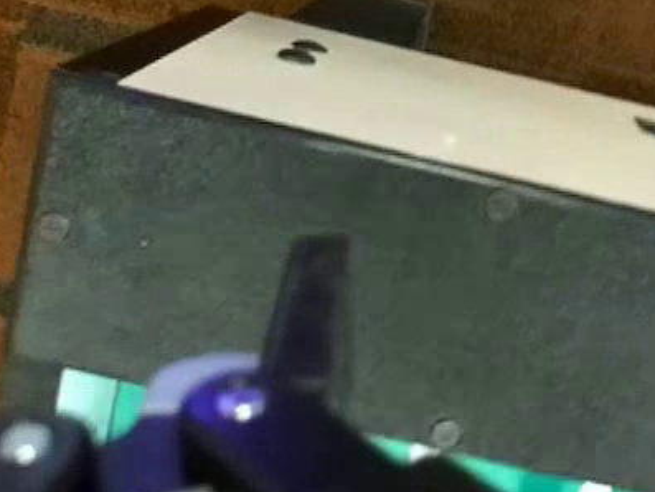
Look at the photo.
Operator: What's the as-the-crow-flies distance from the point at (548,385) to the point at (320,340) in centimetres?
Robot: 37
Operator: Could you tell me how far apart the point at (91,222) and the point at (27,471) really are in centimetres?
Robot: 38
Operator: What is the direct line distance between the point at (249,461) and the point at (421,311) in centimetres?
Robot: 37
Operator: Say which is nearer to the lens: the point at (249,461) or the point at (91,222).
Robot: point at (249,461)
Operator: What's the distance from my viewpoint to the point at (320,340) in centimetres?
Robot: 13
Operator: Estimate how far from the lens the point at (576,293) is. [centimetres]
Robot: 47
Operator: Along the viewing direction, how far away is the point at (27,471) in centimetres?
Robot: 11
